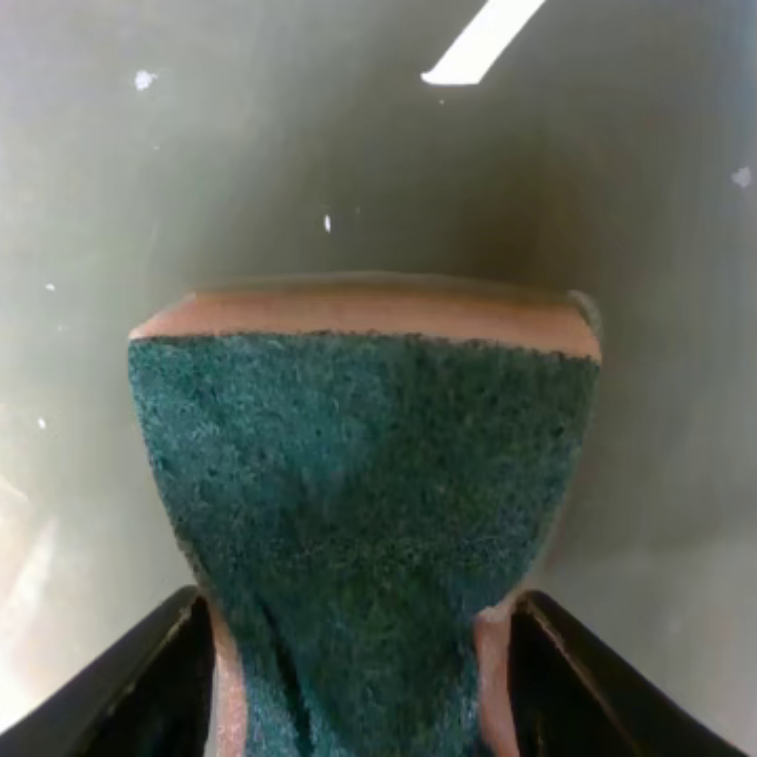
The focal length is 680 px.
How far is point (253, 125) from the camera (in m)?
0.093
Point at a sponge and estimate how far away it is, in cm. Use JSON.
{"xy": [366, 411], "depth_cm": 7.6}
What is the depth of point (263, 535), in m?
0.083
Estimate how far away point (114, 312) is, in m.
0.102
